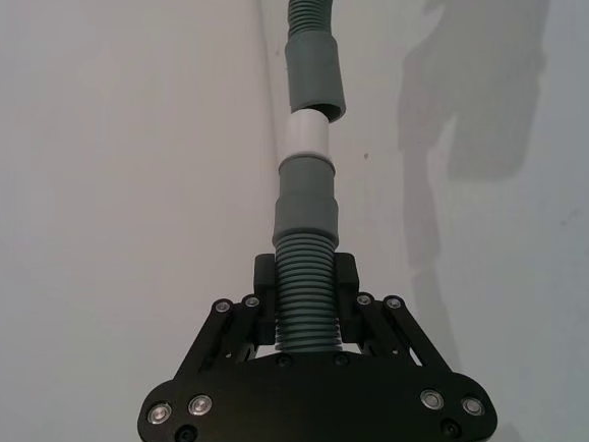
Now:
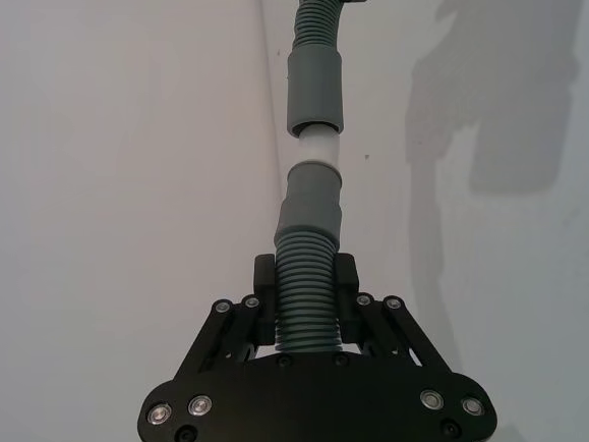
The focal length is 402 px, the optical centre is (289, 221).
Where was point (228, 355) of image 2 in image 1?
on the gripper
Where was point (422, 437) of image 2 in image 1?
on the gripper
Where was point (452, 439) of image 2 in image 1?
on the gripper
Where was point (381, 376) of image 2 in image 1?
on the gripper
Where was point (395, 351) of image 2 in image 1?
on the gripper
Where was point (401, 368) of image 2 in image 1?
on the gripper
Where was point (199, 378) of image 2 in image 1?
on the gripper
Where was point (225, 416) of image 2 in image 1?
on the gripper
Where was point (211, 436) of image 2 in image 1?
on the gripper
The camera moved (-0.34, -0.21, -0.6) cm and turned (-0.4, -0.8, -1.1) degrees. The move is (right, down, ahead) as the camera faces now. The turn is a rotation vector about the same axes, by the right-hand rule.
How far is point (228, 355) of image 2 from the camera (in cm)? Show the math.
Same point in image 1: it moves with the camera, so can't triangulate
Depth ≈ 12.5 cm
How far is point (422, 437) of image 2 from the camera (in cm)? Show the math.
Same point in image 1: it moves with the camera, so can't triangulate
Depth ≈ 9.0 cm
